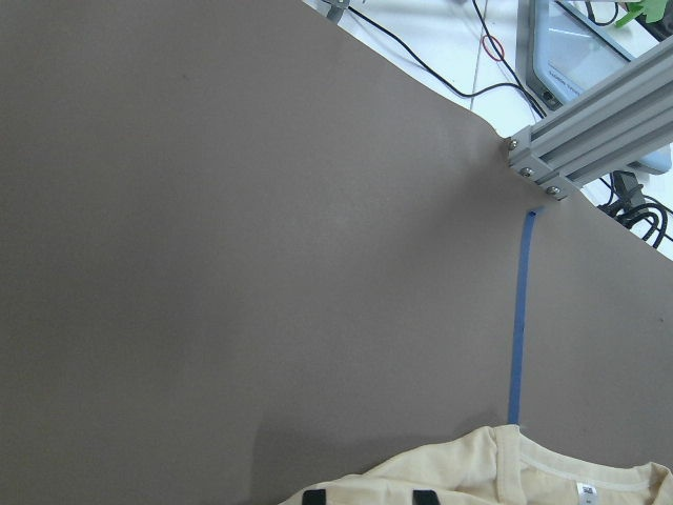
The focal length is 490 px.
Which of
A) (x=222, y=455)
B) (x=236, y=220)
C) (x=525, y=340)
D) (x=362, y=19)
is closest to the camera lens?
(x=222, y=455)

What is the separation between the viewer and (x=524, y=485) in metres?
0.311

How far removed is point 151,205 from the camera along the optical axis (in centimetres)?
24.9

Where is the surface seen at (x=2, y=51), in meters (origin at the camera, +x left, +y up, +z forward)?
(0.163, 0.100, 0.237)

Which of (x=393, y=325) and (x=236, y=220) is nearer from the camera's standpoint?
(x=236, y=220)

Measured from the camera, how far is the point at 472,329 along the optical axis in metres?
0.333

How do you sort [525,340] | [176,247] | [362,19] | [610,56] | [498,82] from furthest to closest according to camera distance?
[610,56] > [498,82] > [362,19] > [525,340] > [176,247]

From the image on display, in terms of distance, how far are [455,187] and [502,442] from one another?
0.596 feet

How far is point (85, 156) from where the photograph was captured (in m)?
0.241

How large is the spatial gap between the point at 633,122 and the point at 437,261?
0.548 feet

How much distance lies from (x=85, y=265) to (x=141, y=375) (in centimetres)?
5.6

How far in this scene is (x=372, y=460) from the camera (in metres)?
0.265

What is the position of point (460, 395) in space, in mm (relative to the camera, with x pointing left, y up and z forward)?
(-78, -88, 309)

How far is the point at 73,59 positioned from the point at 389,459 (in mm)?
272

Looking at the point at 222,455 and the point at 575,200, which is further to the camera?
the point at 575,200

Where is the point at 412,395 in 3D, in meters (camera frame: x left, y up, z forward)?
(-0.045, -0.083, 0.291)

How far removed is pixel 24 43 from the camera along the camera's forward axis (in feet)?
0.799

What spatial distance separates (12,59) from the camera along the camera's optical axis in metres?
0.238

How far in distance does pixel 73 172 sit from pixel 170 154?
49 mm

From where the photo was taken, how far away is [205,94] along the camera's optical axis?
11.31 inches

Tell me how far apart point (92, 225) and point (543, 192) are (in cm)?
35.1

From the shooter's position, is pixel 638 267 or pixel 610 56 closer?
pixel 638 267

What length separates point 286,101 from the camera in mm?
317
